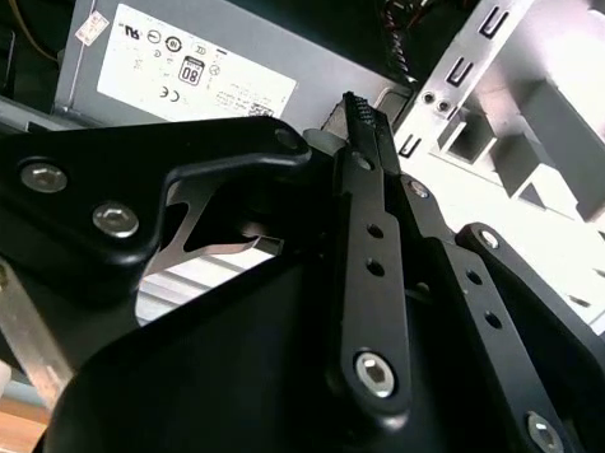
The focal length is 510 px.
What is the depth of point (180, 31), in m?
0.204
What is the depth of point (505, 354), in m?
0.078
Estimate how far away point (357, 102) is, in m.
0.165
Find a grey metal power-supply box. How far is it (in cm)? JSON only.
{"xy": [201, 22], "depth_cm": 20.2}
